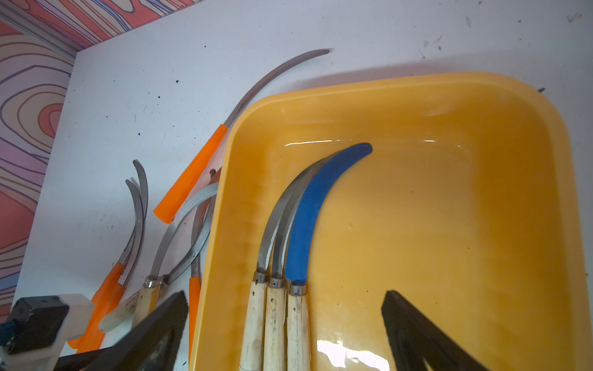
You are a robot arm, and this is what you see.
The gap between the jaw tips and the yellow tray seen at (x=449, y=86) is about 18 cm.
